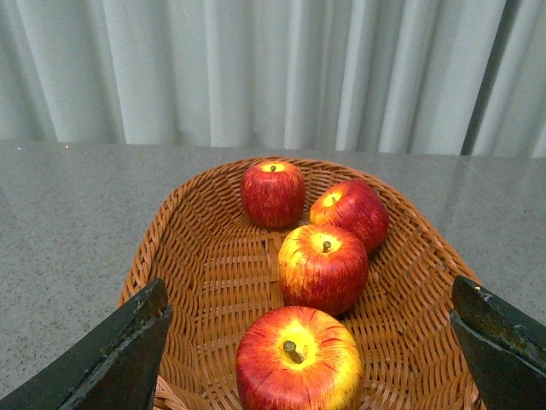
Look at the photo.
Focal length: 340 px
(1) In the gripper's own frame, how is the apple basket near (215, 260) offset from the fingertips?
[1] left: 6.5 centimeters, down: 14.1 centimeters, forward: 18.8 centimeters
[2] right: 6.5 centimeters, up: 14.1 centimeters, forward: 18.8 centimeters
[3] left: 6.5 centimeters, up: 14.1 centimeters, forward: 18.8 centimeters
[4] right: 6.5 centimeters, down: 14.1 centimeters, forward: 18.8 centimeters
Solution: 1
